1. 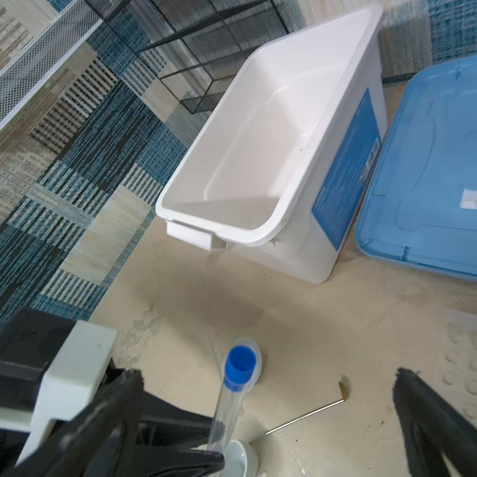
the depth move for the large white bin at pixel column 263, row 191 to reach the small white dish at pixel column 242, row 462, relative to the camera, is closer
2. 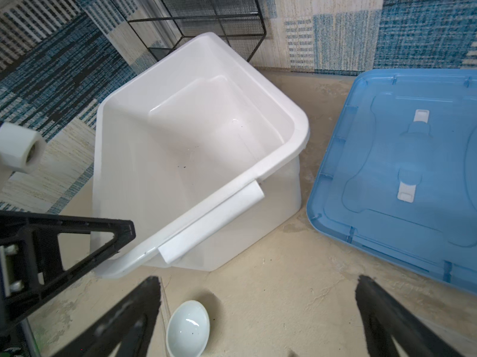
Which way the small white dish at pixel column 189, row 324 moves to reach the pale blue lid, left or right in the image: right.
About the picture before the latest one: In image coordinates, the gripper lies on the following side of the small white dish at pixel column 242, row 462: right.
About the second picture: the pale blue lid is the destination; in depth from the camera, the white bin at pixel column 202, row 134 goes closer
